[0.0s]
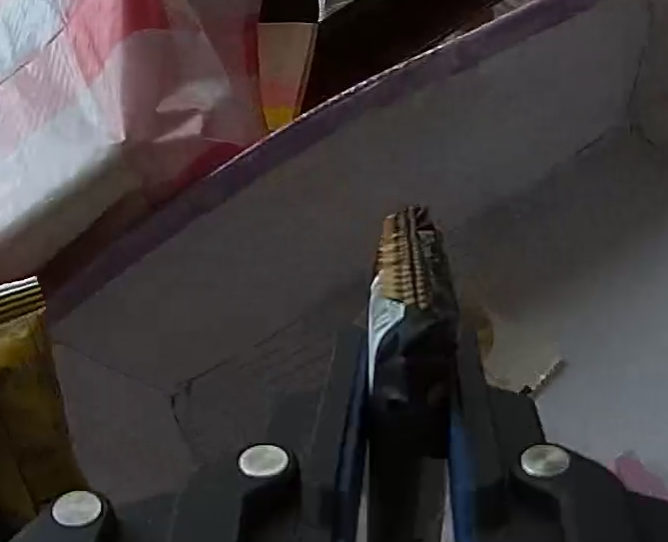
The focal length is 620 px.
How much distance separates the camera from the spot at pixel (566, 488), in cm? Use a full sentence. From the viewpoint of this photo, the spot at pixel (566, 488) is 7.4 centimeters away.
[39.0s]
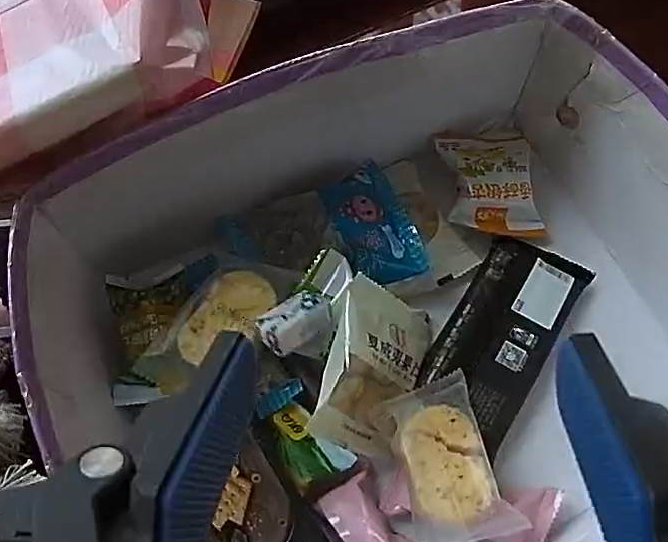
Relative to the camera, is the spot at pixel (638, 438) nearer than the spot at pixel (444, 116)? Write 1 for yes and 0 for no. 1
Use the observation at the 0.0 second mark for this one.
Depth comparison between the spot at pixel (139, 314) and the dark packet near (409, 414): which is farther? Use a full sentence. Depth comparison of the spot at pixel (139, 314) and the dark packet near (409, 414): the farther is the spot at pixel (139, 314).
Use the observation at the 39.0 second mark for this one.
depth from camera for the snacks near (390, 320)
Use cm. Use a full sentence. The picture puts the snacks near (390, 320) at a depth of 30.6 centimeters.
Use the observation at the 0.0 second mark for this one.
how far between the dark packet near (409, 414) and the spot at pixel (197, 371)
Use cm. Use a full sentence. Between the dark packet near (409, 414) and the spot at pixel (197, 371), the distance is 22.1 centimeters.
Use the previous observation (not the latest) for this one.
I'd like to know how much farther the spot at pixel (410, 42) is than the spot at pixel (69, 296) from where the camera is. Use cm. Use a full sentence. The front-to-back separation from the spot at pixel (69, 296) back to the spot at pixel (410, 42) is 79.4 centimeters.
